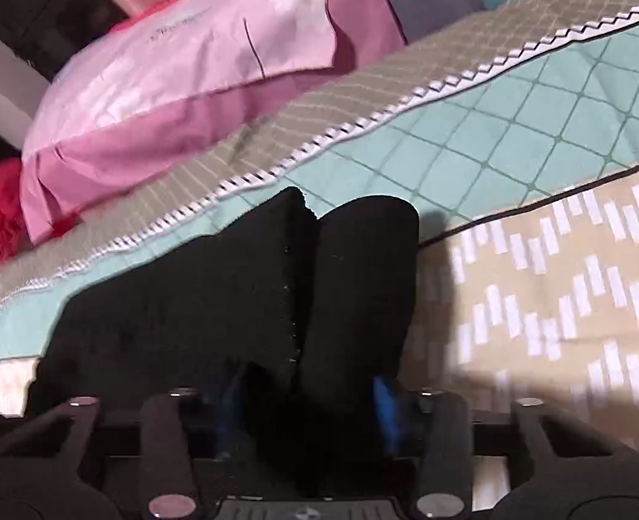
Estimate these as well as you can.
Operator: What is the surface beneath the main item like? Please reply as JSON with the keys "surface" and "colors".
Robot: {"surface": "patterned fabric, like a bedsheet or bedspread", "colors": ["beige", "light teal", "white", "black"]}
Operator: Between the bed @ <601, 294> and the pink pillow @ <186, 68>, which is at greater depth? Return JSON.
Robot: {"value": "pink pillow"}
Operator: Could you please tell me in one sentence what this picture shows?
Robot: A black gripper is close to a piece of folded black fabric lying on a patterned cloth, with a pink fabric item in the background.
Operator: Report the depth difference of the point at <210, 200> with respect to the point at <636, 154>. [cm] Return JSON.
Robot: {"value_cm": 15.8}
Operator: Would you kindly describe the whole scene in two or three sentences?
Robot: A dark gripper reaches in from the bottom of the view toward a folded black cloth item. The item lies on fabric with bands of beige with white dashes, light teal with a diamond grid, and a black-and-white zigzag trim. Behind it are a pink, pillow-like item at the upper left and some red fabric at the left edge.
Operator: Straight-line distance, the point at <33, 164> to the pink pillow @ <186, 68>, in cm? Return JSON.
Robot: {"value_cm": 60.8}
